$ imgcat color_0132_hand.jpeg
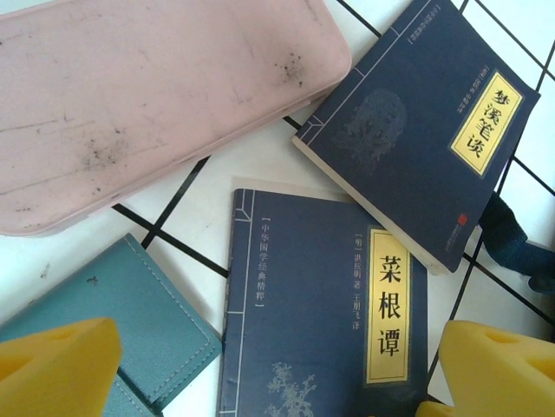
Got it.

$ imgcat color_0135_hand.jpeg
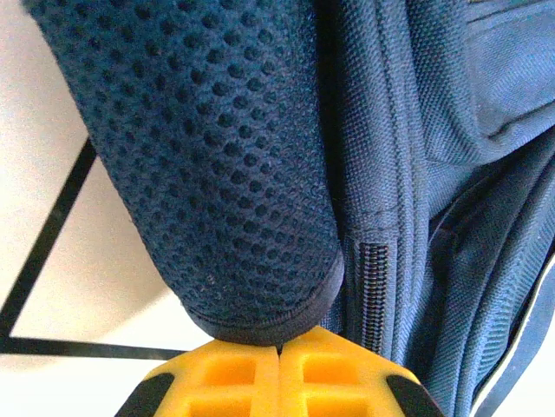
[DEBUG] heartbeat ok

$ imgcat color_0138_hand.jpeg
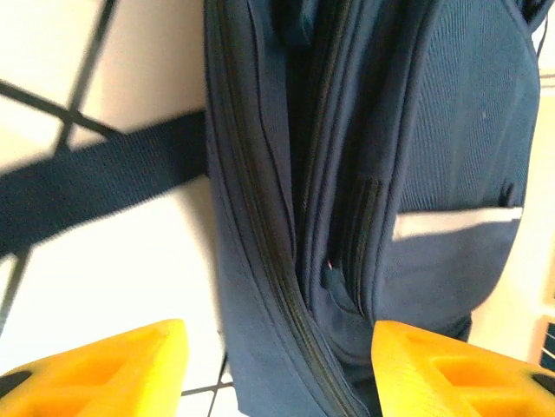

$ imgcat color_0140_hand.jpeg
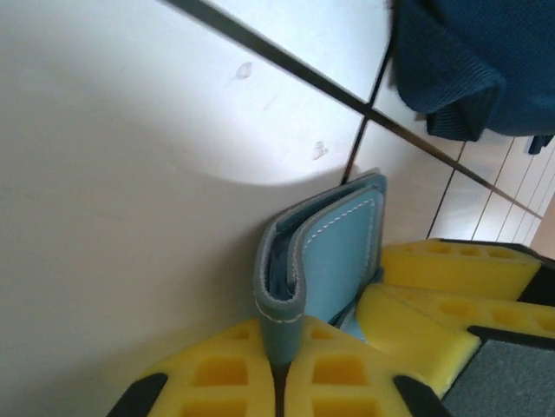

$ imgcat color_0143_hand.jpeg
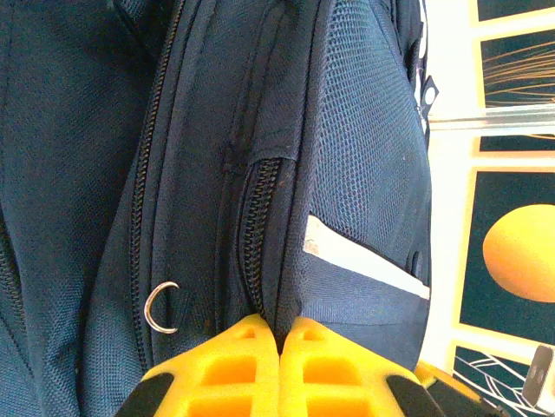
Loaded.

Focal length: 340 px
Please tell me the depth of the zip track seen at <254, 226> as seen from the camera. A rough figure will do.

9 cm

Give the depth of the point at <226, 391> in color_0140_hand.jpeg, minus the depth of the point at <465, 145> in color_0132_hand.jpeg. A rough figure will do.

-18 cm

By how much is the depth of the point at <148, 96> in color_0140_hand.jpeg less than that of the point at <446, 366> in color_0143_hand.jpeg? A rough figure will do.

59 cm

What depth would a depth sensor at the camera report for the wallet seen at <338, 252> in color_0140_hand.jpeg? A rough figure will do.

10 cm

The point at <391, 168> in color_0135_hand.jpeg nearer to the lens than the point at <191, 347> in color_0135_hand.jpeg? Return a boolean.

true

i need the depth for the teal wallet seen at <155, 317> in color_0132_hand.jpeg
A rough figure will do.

16 cm

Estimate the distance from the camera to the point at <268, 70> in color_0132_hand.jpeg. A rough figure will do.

18 cm

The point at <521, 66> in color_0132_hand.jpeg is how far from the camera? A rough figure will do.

29 cm

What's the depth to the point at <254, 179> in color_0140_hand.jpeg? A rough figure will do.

9 cm

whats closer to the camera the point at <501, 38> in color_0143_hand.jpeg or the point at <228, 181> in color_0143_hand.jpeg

the point at <228, 181> in color_0143_hand.jpeg

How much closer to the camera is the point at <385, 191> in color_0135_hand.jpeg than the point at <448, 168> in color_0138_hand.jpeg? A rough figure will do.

10 cm

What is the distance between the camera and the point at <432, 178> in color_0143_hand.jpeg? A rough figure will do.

74 cm

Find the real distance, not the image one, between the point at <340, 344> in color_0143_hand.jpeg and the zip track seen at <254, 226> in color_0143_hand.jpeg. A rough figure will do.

3 cm

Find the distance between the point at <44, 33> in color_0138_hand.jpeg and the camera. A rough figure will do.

10 cm

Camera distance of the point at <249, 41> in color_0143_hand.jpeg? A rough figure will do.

10 cm

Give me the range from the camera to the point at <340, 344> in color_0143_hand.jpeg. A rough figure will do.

8 cm

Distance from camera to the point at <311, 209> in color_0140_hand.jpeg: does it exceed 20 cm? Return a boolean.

false

